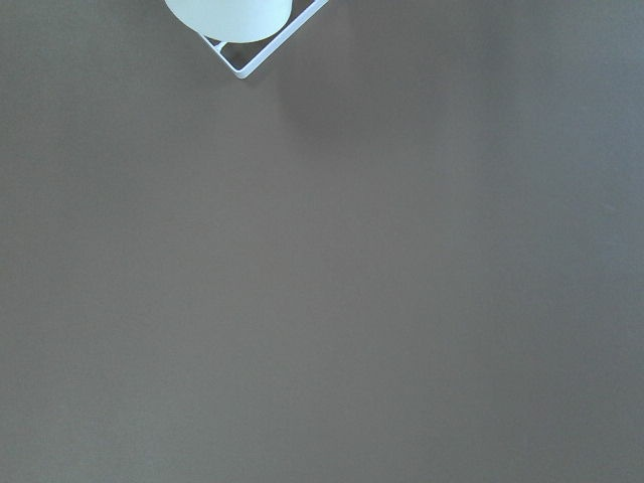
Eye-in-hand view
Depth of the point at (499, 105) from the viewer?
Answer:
354 millimeters.
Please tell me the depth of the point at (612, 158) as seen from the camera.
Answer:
354 millimeters.
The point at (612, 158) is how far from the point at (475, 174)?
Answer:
105 millimeters.
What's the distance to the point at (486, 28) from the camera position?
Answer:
354 millimeters.
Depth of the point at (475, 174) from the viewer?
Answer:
355 millimeters.
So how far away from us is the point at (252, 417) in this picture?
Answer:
359 millimeters.
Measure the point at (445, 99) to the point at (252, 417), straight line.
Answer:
283 millimeters.
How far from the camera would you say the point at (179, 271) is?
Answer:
358 millimeters.
